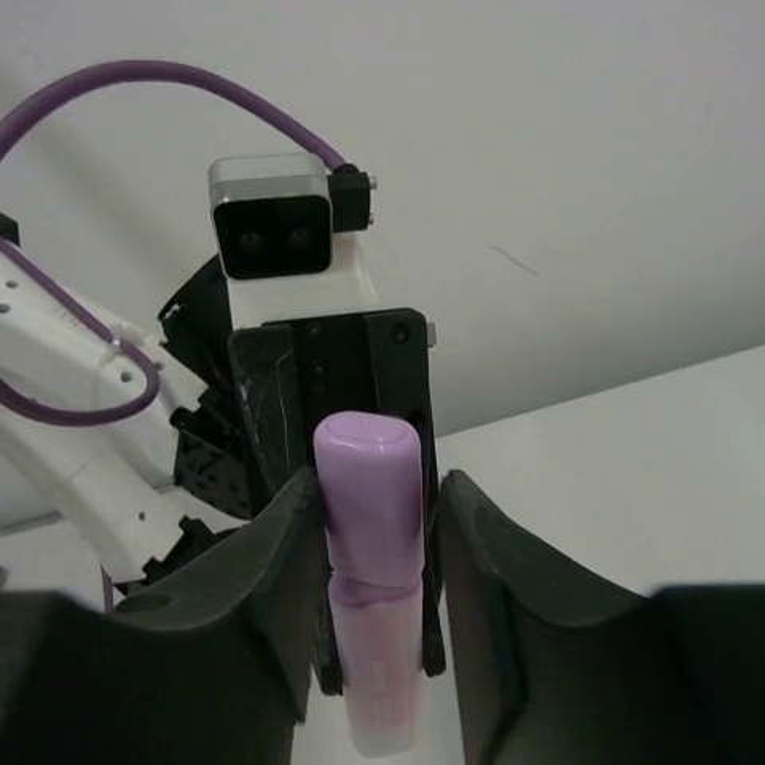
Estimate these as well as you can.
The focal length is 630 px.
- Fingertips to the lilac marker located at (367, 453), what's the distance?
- 0.018 m.
